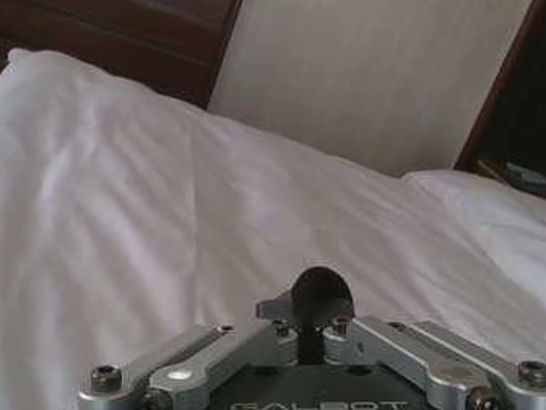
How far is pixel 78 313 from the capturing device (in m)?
0.628

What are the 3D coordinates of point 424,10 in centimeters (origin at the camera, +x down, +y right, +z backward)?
(-105.3, 82.3, -341.1)

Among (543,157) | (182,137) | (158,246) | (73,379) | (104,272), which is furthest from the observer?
(543,157)

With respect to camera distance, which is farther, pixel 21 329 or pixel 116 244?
pixel 116 244

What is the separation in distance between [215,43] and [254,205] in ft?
6.506

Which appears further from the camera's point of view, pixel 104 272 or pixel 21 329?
pixel 104 272

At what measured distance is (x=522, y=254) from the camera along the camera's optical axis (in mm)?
1263

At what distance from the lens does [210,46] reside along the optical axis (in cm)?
287.6

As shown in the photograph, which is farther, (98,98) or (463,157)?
(463,157)

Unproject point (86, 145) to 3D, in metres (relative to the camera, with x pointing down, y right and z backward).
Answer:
(-0.096, -0.298, -1.021)

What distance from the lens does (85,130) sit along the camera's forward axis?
1.073 metres

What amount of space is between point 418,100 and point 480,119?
36.6cm

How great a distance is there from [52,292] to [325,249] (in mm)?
450

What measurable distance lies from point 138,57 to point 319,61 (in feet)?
3.436

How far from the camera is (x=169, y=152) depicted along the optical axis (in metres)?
1.107

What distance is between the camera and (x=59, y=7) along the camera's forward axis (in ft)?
8.907

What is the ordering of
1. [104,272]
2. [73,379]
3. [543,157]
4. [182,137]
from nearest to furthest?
[73,379]
[104,272]
[182,137]
[543,157]

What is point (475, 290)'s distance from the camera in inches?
41.19

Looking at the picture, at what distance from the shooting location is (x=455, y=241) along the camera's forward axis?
131.1cm

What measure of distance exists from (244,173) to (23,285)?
58.6 cm

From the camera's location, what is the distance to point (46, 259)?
2.287ft

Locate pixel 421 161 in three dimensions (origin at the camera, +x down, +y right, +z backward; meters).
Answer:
(-0.257, 0.874, -3.768)

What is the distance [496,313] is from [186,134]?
64.8 centimetres
